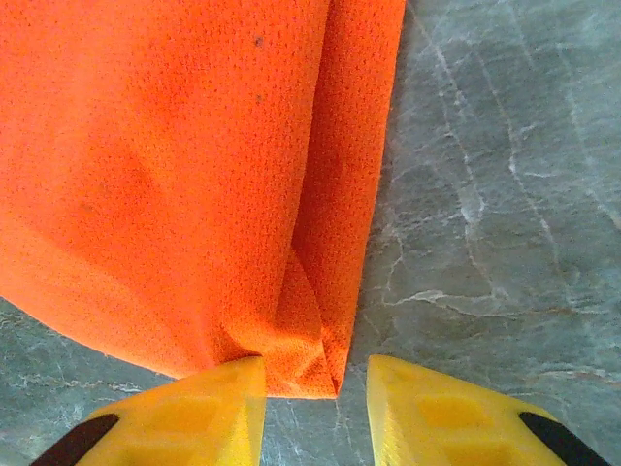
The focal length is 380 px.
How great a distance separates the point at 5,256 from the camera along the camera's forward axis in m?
0.10

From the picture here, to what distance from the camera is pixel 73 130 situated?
86mm

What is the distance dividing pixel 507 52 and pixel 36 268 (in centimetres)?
11.8

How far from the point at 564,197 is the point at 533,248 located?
1.1 cm

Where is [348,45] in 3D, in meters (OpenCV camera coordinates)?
(0.007, -0.036, 0.074)

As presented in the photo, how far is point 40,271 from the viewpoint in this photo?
9.6 centimetres

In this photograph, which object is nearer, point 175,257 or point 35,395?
point 175,257

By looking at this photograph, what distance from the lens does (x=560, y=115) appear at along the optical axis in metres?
0.07

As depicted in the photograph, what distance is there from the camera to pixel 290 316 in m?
0.09

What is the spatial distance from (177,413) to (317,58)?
72mm

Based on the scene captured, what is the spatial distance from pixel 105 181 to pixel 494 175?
0.09 meters

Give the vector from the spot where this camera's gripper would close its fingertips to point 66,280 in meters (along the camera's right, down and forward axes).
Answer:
(-0.064, -0.022, 0.003)

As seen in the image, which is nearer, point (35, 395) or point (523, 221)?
point (523, 221)

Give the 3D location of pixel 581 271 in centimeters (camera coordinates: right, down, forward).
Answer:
(5.3, 0.8, 7.4)

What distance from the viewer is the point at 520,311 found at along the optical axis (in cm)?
8.1

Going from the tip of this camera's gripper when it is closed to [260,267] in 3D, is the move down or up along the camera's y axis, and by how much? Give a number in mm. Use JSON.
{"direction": "up", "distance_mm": 27}

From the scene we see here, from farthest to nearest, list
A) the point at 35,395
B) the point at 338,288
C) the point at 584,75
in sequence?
the point at 35,395, the point at 338,288, the point at 584,75

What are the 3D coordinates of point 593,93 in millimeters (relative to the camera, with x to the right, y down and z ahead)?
(49, -24, 65)

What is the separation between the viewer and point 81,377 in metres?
0.15

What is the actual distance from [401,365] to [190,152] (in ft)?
0.21

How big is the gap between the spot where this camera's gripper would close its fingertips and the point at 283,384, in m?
0.01

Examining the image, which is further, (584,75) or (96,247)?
(96,247)

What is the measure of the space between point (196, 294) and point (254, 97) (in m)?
0.05

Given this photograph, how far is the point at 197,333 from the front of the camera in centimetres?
9.3

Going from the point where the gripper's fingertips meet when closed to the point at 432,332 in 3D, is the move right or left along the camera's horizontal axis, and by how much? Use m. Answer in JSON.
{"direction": "right", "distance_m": 0.028}

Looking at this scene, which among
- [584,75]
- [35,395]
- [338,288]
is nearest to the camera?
[584,75]

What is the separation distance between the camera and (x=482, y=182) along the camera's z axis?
0.250ft
